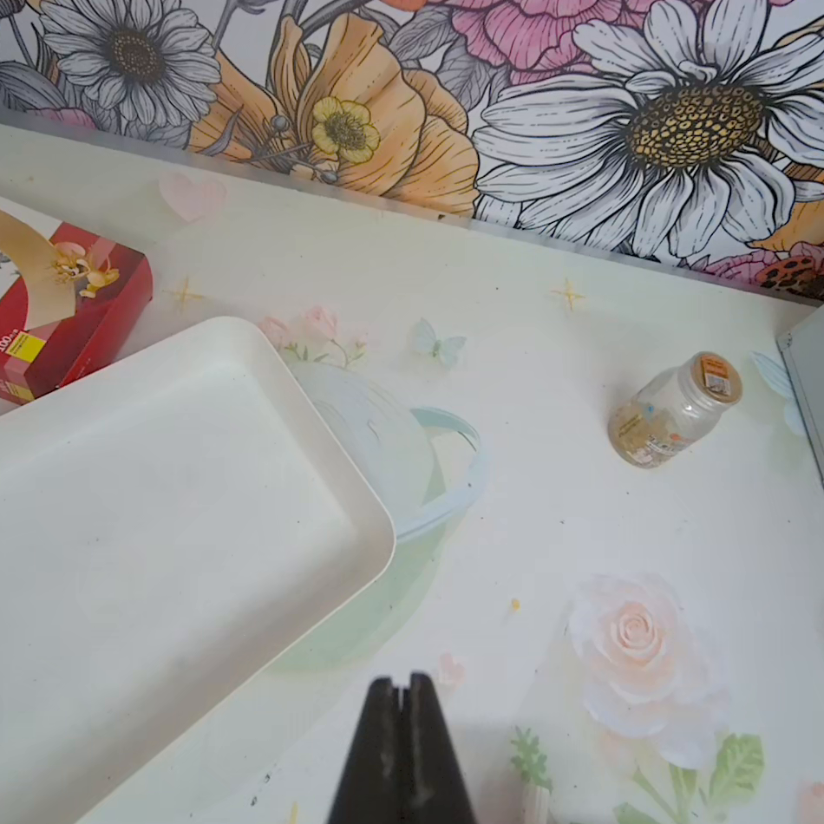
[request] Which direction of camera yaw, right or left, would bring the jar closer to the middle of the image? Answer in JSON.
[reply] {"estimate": "right"}
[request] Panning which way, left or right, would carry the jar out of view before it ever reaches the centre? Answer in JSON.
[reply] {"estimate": "left"}
